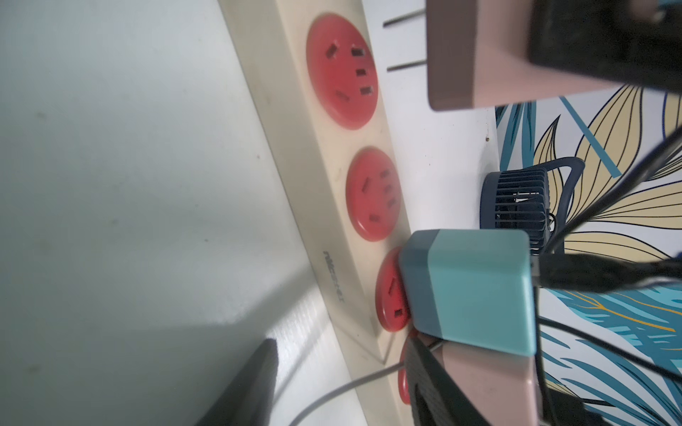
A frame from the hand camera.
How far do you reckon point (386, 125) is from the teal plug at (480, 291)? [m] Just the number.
0.074

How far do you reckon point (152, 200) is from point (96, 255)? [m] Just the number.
0.018

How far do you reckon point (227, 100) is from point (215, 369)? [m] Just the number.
0.089

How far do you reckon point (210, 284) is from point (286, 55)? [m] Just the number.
0.075

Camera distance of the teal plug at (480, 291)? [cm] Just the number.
8.8

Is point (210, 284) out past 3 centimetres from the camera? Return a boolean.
true

